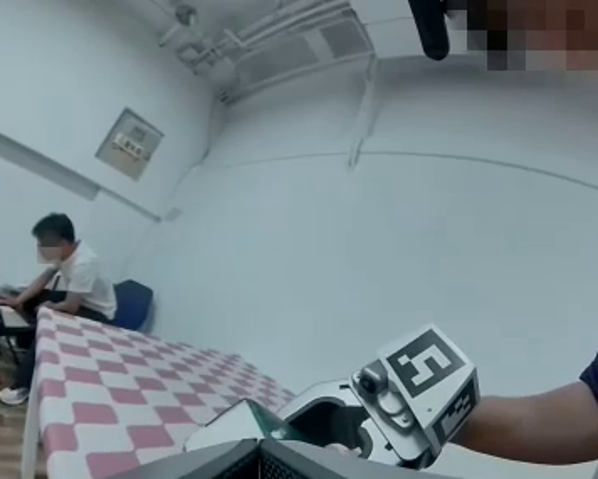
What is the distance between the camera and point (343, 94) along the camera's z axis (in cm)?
190.9

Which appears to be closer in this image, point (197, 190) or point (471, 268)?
point (471, 268)

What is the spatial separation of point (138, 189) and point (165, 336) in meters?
1.485

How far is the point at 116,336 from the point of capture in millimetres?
674

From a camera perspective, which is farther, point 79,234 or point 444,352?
point 79,234

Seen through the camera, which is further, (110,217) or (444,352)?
(110,217)

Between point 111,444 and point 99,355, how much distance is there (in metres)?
0.351

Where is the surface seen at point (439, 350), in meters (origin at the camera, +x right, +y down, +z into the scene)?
(0.126, 0.089, 0.197)

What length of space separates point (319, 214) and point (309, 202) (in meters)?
0.120

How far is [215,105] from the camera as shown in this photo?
273.1cm

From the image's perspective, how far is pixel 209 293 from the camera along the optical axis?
1596 millimetres

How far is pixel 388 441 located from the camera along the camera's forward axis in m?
0.166

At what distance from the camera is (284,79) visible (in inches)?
93.16

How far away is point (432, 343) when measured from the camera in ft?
0.677

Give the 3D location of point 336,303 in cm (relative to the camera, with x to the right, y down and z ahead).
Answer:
(18.0, 29.0, 115.6)

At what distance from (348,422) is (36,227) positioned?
1.709 m

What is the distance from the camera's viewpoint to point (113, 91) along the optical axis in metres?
1.915
